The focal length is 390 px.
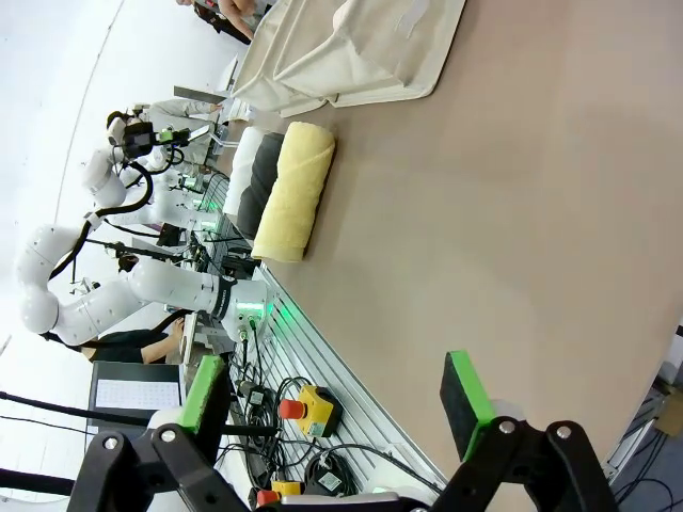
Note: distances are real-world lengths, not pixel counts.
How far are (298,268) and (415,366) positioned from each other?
315mm

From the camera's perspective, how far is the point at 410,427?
333 millimetres

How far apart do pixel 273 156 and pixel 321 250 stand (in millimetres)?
249

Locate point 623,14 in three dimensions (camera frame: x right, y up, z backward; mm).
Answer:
(223, 198, -201)

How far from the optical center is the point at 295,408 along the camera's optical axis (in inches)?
26.20

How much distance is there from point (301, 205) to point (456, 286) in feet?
1.006

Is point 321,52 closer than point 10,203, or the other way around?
point 321,52

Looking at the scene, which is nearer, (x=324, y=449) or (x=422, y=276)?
(x=422, y=276)

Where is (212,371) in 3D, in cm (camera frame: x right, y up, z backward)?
(-4.4, -3.6, -12.2)

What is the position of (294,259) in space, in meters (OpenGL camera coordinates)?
(-0.075, 0.005, -0.589)

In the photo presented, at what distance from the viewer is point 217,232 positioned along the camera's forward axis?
2.085 meters

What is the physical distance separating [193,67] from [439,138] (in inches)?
211.63

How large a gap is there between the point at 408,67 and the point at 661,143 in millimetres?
283

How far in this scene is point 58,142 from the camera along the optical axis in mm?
4022

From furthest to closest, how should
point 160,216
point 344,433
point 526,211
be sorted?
point 160,216 → point 344,433 → point 526,211

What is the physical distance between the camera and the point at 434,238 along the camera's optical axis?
1.184ft

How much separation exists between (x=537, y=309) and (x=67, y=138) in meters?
5.674

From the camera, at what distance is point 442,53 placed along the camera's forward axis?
383 mm

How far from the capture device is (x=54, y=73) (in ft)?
12.137

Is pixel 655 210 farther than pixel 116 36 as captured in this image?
No

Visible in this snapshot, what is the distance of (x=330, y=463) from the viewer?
64.7 centimetres

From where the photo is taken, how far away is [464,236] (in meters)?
0.327

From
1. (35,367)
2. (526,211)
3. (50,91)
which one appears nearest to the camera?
(526,211)
